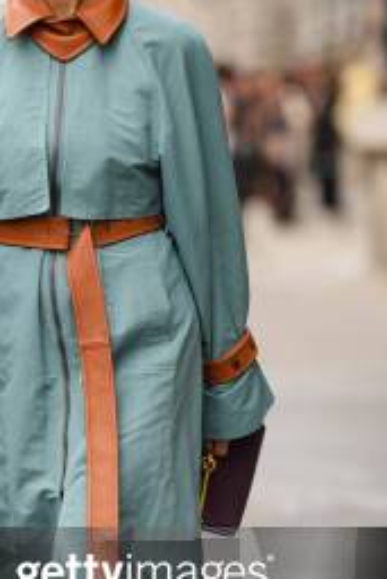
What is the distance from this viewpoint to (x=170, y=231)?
440cm

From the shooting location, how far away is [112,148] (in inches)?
171

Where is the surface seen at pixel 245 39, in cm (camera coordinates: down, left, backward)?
(-412, -86, -4535)

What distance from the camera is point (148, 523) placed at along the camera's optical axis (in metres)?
4.31

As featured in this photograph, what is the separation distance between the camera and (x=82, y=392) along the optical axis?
4.31 m

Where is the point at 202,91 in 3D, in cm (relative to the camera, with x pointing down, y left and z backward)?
(-32, -1, -442)

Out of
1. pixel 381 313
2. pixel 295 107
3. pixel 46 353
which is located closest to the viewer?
pixel 46 353

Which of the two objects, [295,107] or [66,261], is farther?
[295,107]

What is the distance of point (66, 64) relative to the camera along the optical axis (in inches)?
171

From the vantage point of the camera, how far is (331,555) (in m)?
7.82

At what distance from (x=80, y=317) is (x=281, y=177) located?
2606cm

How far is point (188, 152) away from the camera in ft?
14.3

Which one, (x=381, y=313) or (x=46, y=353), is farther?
(x=381, y=313)

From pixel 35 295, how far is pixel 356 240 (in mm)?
23535

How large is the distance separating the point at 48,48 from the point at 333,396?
7.92 meters

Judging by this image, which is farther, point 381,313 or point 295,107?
point 295,107

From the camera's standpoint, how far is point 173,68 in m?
4.37

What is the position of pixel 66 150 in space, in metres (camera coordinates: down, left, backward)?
(-0.22, 0.20, -4.32)

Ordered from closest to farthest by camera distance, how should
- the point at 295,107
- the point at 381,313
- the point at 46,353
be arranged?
1. the point at 46,353
2. the point at 381,313
3. the point at 295,107

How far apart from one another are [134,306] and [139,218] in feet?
0.51

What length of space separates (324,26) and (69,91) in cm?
3444

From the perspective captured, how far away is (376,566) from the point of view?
24.9 feet

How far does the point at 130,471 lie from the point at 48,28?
720 mm
